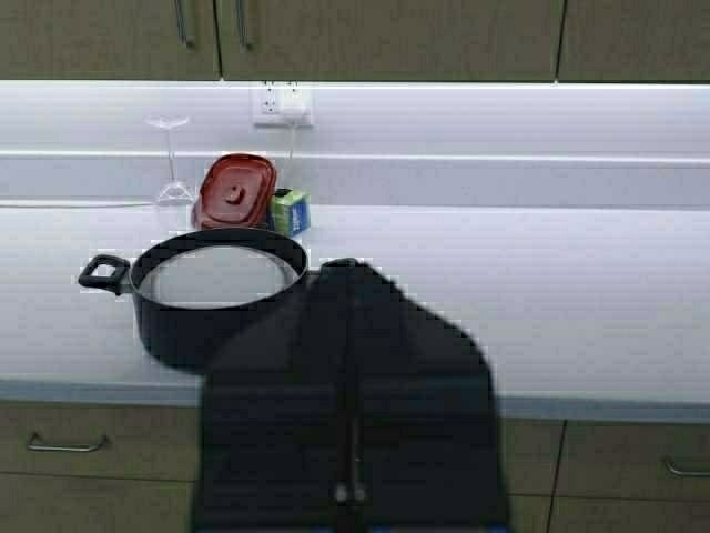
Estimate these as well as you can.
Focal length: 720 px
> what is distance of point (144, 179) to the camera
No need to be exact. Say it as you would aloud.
one hundred thirty centimetres
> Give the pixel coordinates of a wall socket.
(281, 107)
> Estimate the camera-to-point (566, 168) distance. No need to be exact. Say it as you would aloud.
one hundred twenty-seven centimetres
